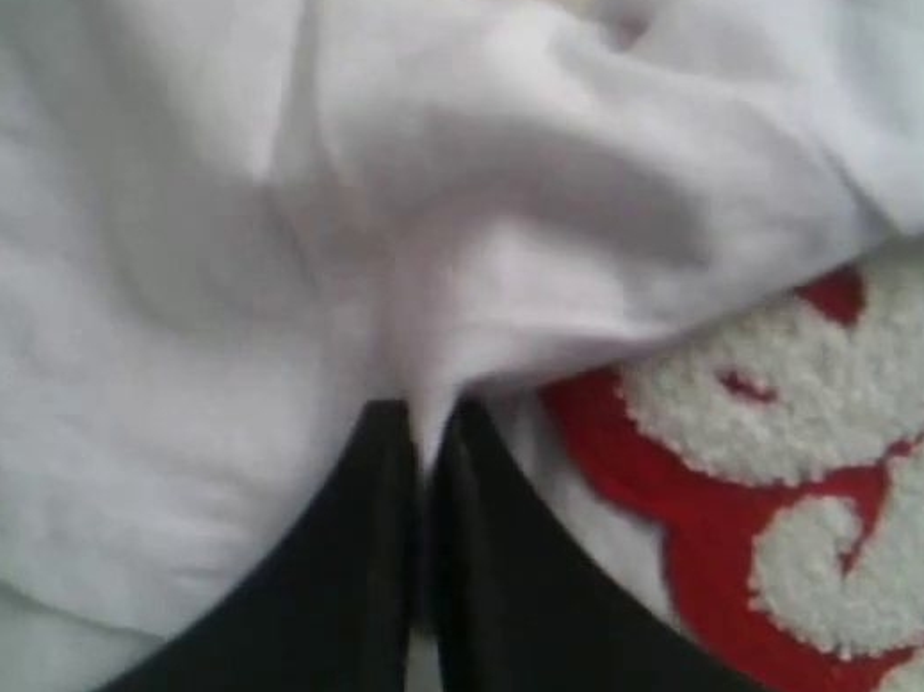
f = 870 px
Lining up the fingers on the lettering near 816,452 means moving them 0.052 metres to the right and 0.002 metres up.
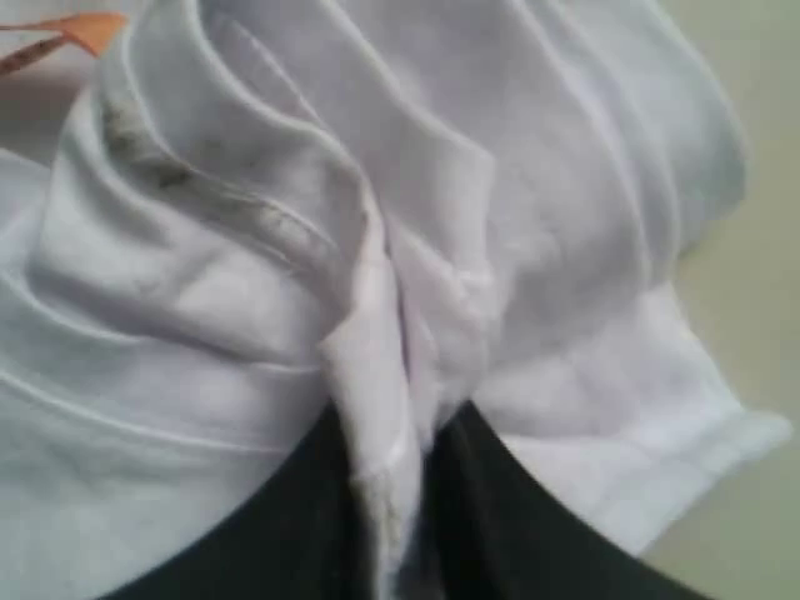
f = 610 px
Lining up the fingers on the orange neck tag near 75,30 means moving them 0.072 metres to the left and 0.074 metres up.
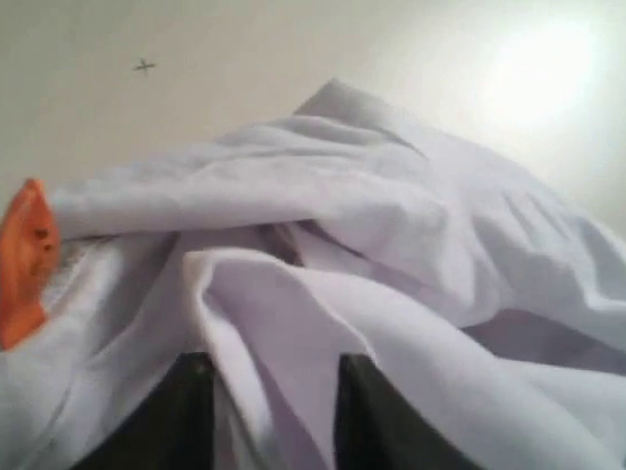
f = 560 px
Lining up the fingers on the T-shirt near 366,225 means moving them 0.029 metres to the right and 0.013 metres up.
